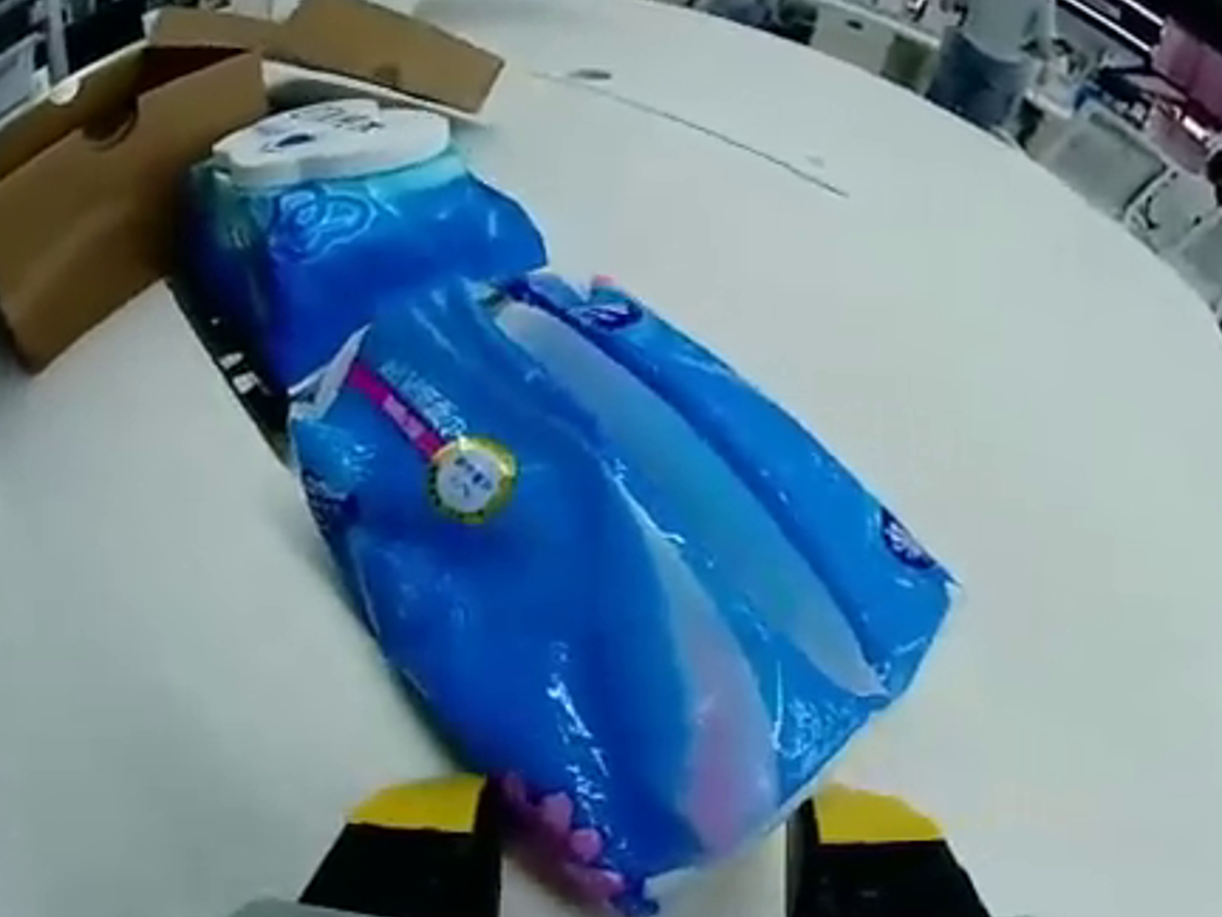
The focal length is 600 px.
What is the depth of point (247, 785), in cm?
10.6
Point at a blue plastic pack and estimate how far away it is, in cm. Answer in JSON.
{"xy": [649, 604], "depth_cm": 9.1}
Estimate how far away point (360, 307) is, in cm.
14.6
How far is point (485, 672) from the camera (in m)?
0.10
